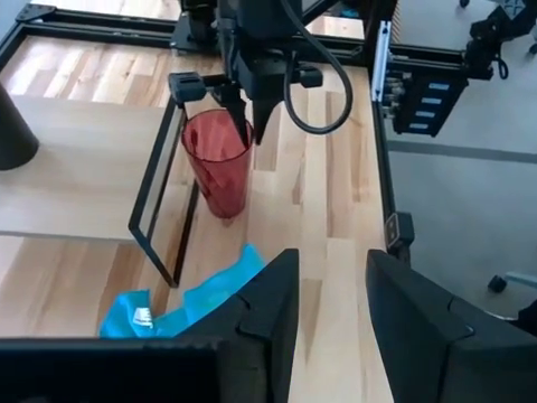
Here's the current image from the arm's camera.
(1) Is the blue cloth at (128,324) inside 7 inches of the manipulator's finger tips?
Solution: Nope.
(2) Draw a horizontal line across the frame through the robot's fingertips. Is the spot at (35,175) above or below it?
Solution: Above.
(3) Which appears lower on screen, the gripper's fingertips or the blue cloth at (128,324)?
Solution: The blue cloth at (128,324).
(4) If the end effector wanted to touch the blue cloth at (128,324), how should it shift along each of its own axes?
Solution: Left: 9.1 inches, then down: 9.3 inches, then forward: 10.7 inches.
